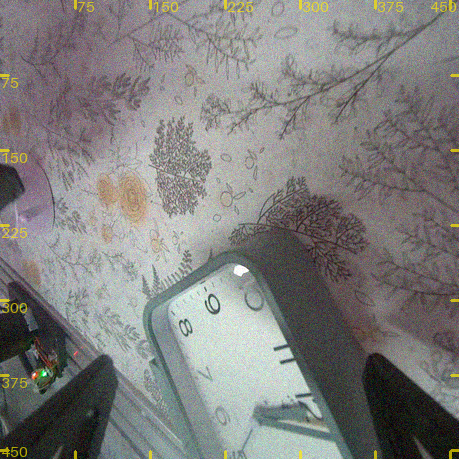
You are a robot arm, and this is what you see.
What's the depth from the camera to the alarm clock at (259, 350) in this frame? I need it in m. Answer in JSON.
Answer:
{"estimate_m": 0.145}
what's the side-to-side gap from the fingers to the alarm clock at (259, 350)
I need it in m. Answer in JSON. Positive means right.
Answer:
{"right_m": 0.010}
